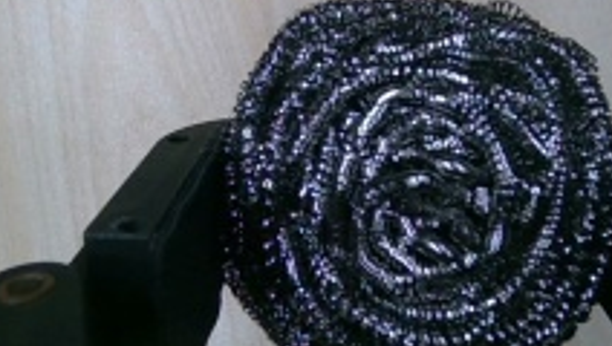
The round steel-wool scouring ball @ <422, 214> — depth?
2.5 inches

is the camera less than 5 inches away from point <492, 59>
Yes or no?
yes

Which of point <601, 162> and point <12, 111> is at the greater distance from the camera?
point <12, 111>

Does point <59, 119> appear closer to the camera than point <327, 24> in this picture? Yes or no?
no

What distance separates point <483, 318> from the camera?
2.6 inches

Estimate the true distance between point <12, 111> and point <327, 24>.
4.3 inches

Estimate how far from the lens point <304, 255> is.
2.7 inches

